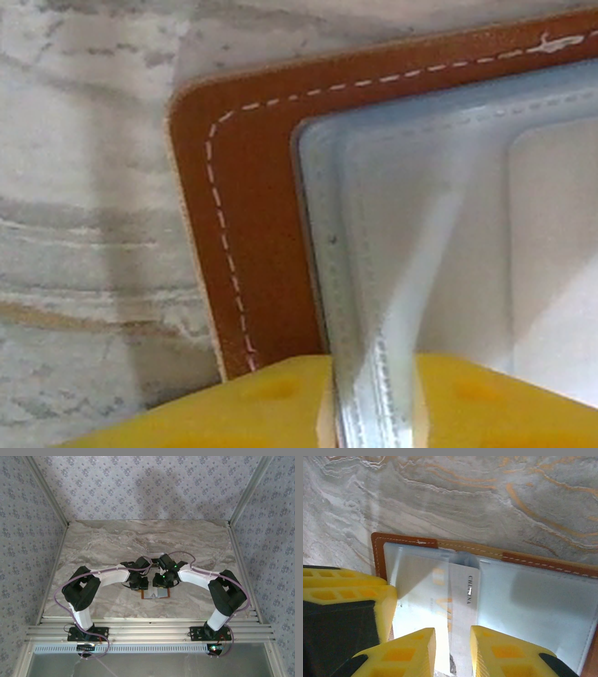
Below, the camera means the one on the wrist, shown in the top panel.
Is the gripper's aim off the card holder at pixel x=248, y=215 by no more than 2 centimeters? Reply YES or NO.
NO
